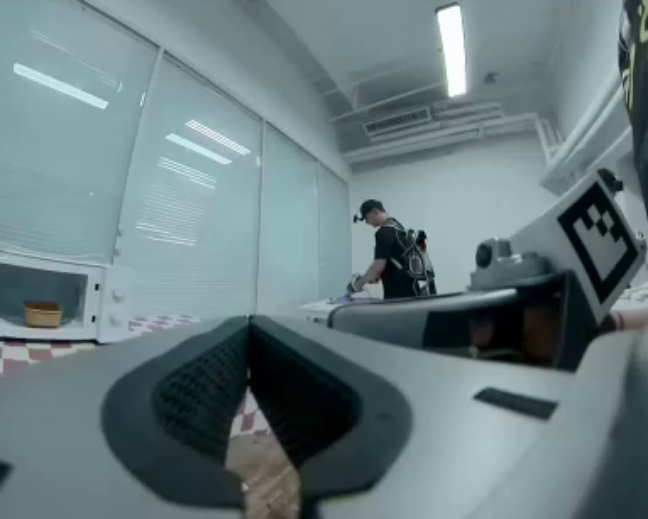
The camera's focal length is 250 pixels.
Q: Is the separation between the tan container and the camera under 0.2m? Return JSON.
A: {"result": false}
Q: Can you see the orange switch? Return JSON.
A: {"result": false}
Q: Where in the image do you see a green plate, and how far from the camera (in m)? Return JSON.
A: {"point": null, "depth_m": null}
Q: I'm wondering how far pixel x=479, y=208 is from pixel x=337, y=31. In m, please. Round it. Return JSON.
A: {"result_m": 2.8}
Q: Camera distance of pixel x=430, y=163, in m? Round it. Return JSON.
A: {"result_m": 3.6}
